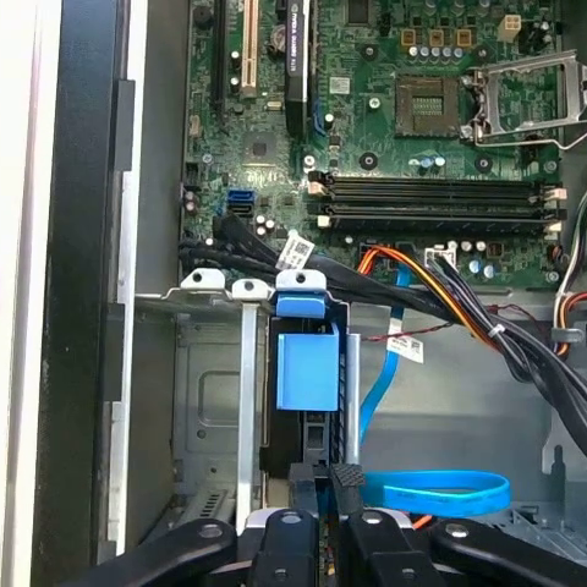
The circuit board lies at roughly 32.1 cm from the camera.
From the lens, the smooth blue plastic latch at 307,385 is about 16.7 cm away.
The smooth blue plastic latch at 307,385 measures 2.1 cm across.
